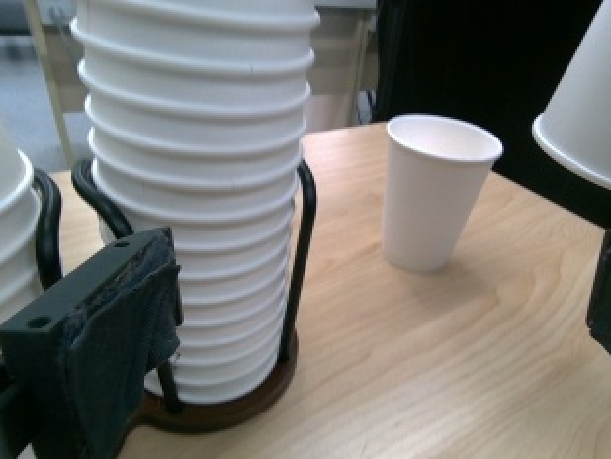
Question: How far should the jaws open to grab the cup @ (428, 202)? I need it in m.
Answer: 0.068

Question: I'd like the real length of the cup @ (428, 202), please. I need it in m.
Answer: 0.127

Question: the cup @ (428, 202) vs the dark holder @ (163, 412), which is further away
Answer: cup

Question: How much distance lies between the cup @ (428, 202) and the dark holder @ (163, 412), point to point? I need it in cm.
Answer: 21.7

